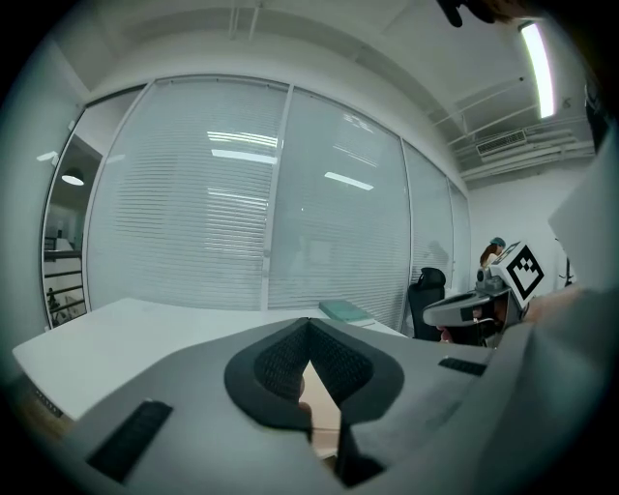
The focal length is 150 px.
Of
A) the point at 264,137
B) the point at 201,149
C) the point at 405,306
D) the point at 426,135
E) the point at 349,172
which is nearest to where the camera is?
the point at 201,149

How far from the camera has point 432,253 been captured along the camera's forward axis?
1220 millimetres

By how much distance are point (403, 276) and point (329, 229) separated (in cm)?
76.3

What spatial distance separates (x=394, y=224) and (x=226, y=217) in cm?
110.6

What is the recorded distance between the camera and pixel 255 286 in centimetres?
66.7

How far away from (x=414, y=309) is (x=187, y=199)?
1.582 m

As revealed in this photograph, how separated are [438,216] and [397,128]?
106.8cm

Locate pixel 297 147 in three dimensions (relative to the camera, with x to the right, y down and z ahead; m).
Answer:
(-0.068, -0.597, 0.774)

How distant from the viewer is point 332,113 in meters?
0.877

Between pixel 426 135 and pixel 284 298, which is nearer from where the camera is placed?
pixel 284 298

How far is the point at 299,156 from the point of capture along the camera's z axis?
2.546 ft

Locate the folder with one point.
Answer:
[325, 406]

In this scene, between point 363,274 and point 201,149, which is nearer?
point 201,149

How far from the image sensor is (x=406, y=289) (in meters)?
1.061

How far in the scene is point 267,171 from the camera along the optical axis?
2.320ft

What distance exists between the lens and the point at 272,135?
2.362ft

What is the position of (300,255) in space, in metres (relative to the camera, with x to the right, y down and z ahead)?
(-0.045, 0.046, 0.759)

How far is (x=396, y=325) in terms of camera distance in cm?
103.1
